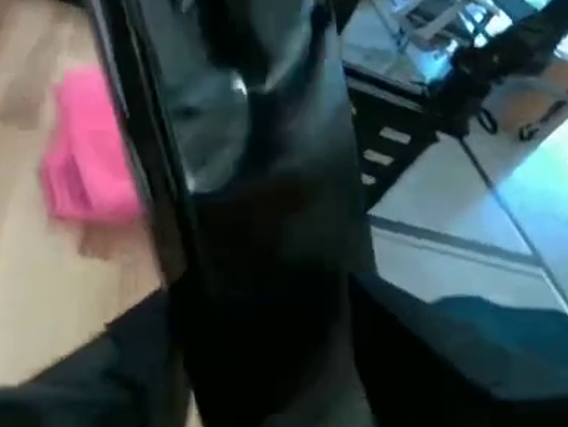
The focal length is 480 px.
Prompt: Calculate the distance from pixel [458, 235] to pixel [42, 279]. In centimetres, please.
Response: Around 201.9 cm.

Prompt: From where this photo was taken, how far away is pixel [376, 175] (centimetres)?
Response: Around 72.3 cm.

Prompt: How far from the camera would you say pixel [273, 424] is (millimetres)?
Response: Around 97 mm.

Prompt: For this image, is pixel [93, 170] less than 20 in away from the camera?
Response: Yes.

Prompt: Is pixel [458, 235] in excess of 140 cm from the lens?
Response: Yes.

